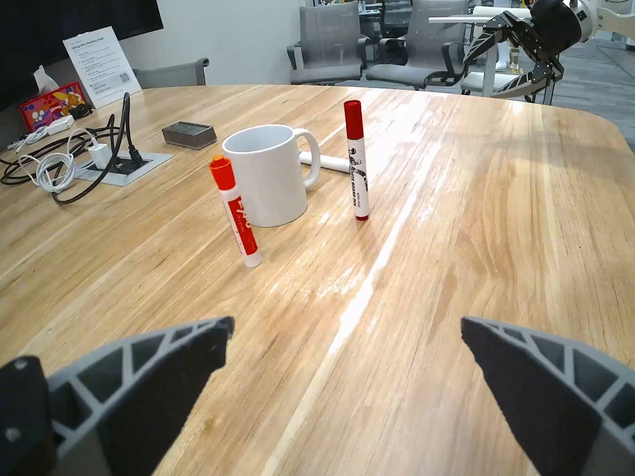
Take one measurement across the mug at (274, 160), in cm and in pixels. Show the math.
Physical size ≈ 12.2 cm
Edges: (262, 125), (296, 218)
Apparent size = sqrt((296 - 262)^2 + (218 - 125)^2) = 99 px
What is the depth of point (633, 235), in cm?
33.4
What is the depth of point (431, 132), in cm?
59.5
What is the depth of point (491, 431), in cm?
20.1
